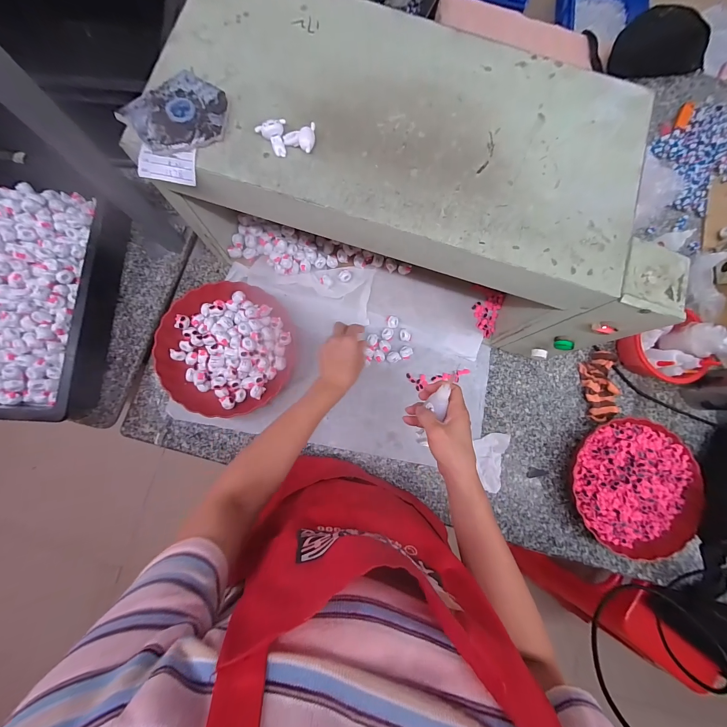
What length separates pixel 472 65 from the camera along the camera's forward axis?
0.384m

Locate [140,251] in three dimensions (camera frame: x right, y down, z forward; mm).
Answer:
(-449, -226, 616)

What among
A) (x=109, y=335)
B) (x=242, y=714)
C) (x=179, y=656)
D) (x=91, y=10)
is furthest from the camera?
(x=91, y=10)

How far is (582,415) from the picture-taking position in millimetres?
624

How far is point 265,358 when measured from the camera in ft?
1.895

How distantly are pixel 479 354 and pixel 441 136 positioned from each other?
0.392 meters

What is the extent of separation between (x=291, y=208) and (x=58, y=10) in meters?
0.840

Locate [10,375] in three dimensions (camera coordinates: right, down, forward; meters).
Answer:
(-0.602, 0.021, 0.522)

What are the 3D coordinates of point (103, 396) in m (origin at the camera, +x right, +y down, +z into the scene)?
(-0.485, 0.061, 0.572)

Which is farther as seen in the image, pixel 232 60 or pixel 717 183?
pixel 717 183

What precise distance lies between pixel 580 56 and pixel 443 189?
80.0 cm

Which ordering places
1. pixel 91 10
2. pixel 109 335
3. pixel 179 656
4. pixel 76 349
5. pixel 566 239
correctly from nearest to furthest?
pixel 179 656 → pixel 566 239 → pixel 76 349 → pixel 109 335 → pixel 91 10

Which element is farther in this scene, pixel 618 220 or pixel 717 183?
pixel 717 183

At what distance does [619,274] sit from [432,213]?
8.90 inches

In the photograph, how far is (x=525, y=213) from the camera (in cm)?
35.2

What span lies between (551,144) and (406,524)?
0.496m

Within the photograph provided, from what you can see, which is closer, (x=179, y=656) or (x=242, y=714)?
(x=242, y=714)

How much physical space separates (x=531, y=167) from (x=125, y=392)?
74.2 centimetres

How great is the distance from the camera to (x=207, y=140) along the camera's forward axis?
1.122ft

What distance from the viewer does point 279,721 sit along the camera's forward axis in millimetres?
140

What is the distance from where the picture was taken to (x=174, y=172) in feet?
1.118

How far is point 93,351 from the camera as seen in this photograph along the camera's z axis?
0.538 metres

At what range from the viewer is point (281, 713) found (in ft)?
0.467
